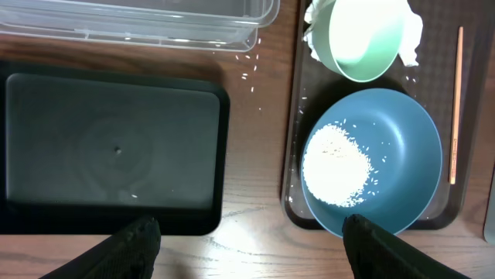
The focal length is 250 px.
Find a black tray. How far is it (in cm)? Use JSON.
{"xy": [116, 139], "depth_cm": 30.9}
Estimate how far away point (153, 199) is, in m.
0.325
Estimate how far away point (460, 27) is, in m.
0.370
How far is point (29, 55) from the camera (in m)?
0.285
